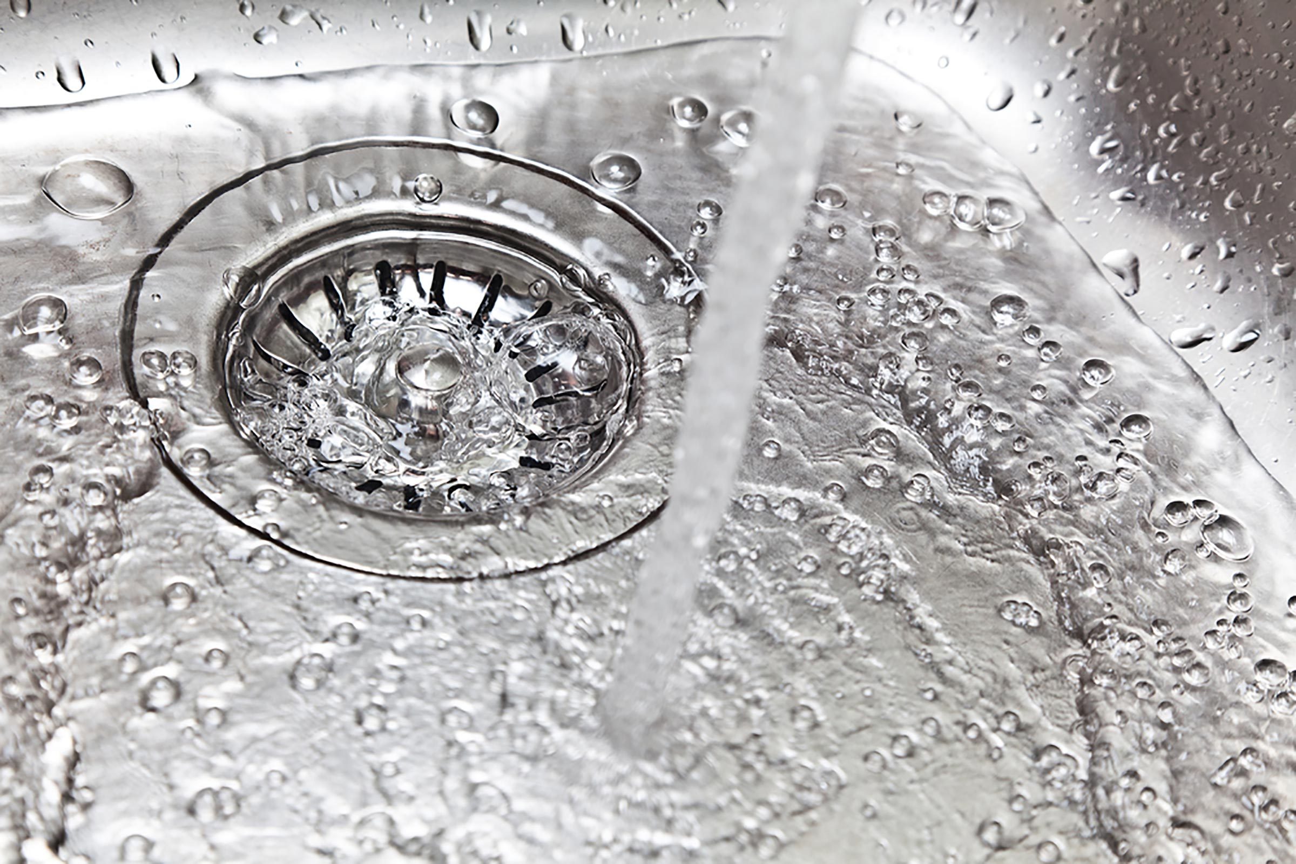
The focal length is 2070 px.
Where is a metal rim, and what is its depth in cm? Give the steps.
Location: (379, 198)
Edge pixels: (126, 311), (682, 381)
Size in pixels = sqrt((682 - 126)^2 + (381 - 311)^2) = 560 px
Physical size: about 11.0 cm
Distance = focal length * physical size / size in pixels = 2070 * 11.0 / 560 = 40.7 cm
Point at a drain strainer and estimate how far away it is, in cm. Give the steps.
Location: (415, 359)
Edge pixels: (127, 324), (679, 390)
Size in pixels = sqrt((679 - 127)^2 + (390 - 324)^2) = 556 px
Physical size: about 11.0 cm
Distance = focal length * physical size / size in pixels = 2070 * 11.0 / 556 = 41.0 cm
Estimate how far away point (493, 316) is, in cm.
42.3
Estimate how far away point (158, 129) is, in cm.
43.6
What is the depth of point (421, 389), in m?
0.41
